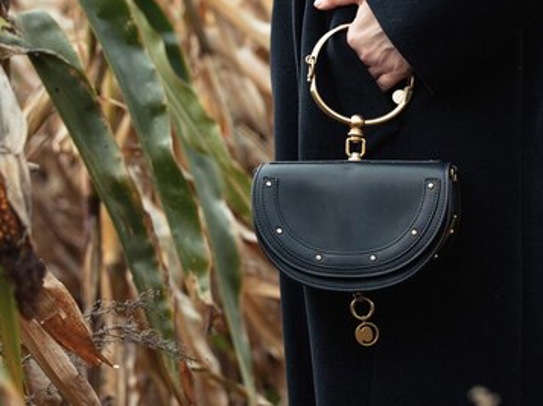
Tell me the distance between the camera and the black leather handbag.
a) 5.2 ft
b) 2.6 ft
a
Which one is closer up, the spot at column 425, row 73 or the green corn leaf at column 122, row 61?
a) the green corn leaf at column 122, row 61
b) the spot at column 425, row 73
b
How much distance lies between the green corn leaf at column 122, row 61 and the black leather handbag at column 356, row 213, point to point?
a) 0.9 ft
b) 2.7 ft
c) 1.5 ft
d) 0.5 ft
c
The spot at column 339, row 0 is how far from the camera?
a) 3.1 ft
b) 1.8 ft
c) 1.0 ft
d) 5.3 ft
d
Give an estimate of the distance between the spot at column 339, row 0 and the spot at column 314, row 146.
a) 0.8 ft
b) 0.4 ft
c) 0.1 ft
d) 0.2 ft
b
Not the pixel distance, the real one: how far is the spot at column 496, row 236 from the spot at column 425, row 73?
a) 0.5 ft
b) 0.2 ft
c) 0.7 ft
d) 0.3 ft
a
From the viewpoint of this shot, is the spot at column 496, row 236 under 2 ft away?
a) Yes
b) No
b
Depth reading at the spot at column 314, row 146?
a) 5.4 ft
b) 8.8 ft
a
